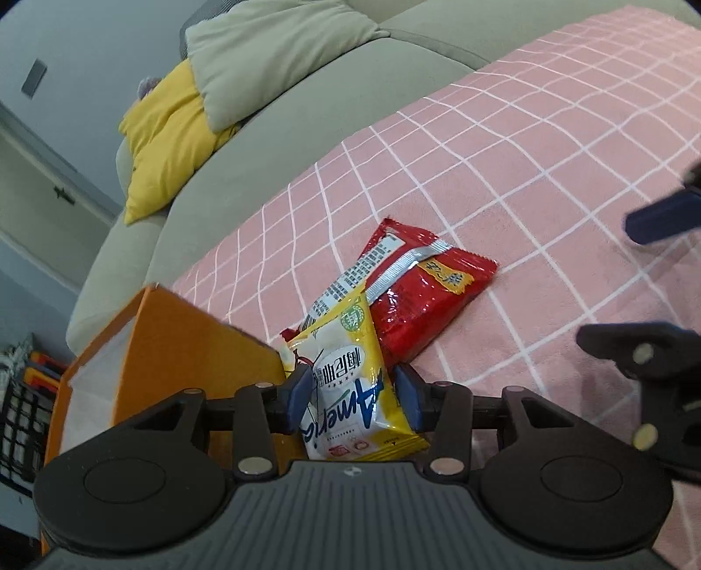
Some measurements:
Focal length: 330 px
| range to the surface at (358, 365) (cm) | 14.3 |
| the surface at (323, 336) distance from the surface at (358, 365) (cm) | 2.9 |
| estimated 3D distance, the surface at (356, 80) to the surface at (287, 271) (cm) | 37.1 |
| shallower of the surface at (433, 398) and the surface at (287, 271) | surface at (433, 398) |
